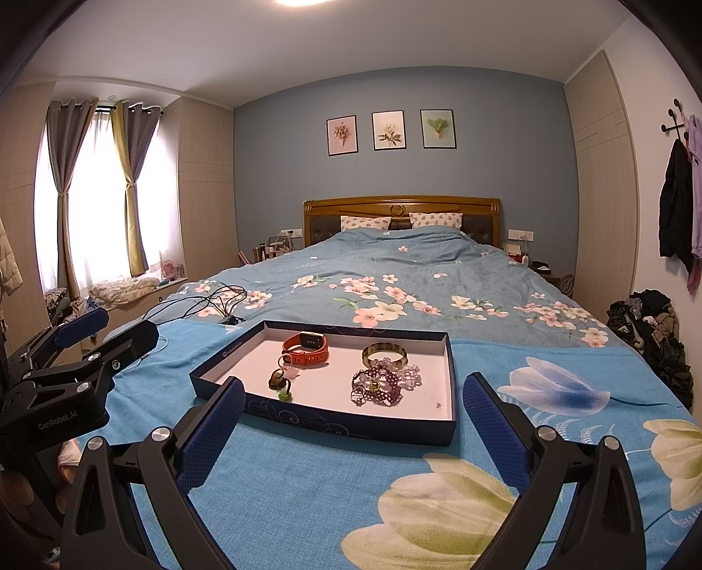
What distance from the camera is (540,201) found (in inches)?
72.63

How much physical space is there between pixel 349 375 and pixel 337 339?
85 millimetres

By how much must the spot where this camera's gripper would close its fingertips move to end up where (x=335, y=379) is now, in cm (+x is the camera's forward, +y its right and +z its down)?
(19.5, -2.2, 5.6)

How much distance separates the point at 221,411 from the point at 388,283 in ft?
2.995

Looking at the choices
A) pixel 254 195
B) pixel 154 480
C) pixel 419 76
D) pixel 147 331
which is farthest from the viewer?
pixel 254 195

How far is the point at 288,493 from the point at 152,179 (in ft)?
9.653

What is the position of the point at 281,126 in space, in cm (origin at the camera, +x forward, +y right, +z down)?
(231.9, -75.5, -187.3)

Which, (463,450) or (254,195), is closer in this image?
(463,450)

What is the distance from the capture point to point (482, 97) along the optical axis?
5.533 ft

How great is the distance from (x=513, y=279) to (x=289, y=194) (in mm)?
2253

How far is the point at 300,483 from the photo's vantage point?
17.9cm

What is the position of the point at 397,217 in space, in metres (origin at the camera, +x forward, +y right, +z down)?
(2.194, 0.379, -0.737)

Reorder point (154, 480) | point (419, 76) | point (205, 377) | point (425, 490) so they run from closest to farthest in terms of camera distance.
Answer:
point (154, 480) → point (425, 490) → point (205, 377) → point (419, 76)

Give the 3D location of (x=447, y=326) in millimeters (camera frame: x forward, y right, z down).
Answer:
(614, 226, 55)

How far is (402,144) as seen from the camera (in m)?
2.075

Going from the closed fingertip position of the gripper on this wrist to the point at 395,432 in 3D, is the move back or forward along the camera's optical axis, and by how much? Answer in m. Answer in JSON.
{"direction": "forward", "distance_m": 0.086}

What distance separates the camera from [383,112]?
2013mm

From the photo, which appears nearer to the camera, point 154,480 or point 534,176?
point 154,480

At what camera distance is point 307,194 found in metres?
2.488

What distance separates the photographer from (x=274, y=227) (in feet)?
8.895

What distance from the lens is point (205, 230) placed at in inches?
94.47

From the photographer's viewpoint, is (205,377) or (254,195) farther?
(254,195)

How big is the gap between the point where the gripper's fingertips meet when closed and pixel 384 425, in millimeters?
113

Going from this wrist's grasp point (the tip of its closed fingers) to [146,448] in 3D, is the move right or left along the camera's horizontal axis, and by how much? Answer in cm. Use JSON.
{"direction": "left", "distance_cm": 5.9}

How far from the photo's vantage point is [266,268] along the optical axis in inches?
54.37

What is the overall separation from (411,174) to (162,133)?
256.0 cm

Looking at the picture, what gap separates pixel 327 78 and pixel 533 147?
2.091 m
